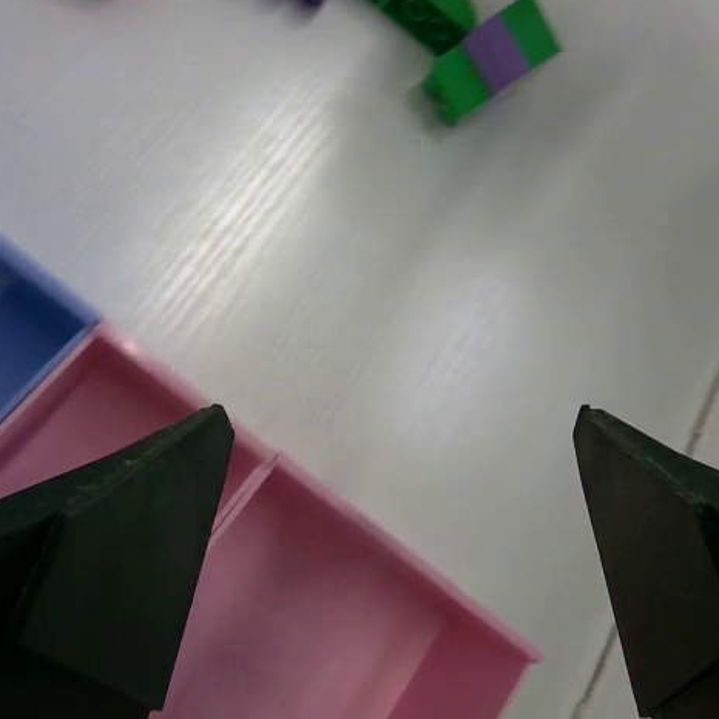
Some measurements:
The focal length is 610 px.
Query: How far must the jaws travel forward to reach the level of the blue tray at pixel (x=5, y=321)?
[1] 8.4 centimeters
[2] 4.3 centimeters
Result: [1] 8.4 centimeters
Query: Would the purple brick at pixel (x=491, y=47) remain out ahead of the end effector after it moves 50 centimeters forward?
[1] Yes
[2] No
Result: [2] No
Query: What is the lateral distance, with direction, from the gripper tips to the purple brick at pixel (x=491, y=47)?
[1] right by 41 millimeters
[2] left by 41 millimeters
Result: [1] right by 41 millimeters
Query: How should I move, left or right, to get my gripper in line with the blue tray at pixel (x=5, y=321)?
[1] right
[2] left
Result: [2] left
